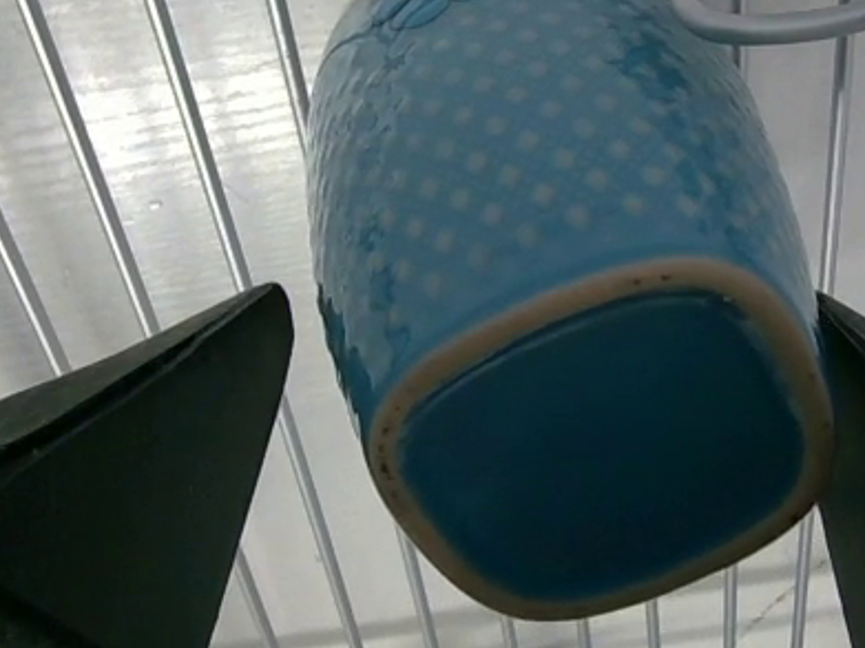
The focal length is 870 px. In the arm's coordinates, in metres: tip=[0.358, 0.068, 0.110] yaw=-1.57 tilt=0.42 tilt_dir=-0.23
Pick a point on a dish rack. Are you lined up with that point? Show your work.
Dish rack: pixel (71, 138)
Going straight down, the gripper lands at: (532, 308)
Error right in the image ≈ -0.115 m
Error up in the image ≈ -0.003 m
Image right, in the arm's axes = (cos(yaw), sin(yaw)) = (cos(-1.57), sin(-1.57)) = (0.001, -1.000)
Image up, in the arm's axes = (-sin(yaw), cos(yaw)) = (1.000, 0.001)
Move = error right × image right + error up × image up = -0.115 × (0.001, -1.000) + (-0.003) × (1.000, 0.001) = (-0.003, 0.115) m
Goal = tip + move = (0.358, 0.068) + (-0.003, 0.115) = (0.355, 0.183) m
Distance to move = √((-0.003)² + 0.115²) = 0.115 m
Lined up (within 0.02 m)? 0.115 ≥ 0.02, so no
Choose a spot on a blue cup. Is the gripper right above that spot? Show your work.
Blue cup: pixel (569, 304)
Going straight down, the gripper lands at: (532, 308)
Error right in the image ≈ 0.002 m
Error up in the image ≈ 0.035 m
Image right, in the arm's axes = (cos(yaw), sin(yaw)) = (cos(-1.57), sin(-1.57)) = (0.001, -1.000)
Image up, in the arm's axes = (-sin(yaw), cos(yaw)) = (1.000, 0.001)
Move = error right × image right + error up × image up = 0.002 × (0.001, -1.000) + 0.035 × (1.000, 0.001) = (0.035, -0.002) m
Goal = tip + move = (0.358, 0.068) + (0.035, -0.002) = (0.393, 0.066) m
Distance to move = √(0.035² + (-0.002)²) = 0.035 m
Lined up (within 0.02 m)? 0.035 ≥ 0.02, so no
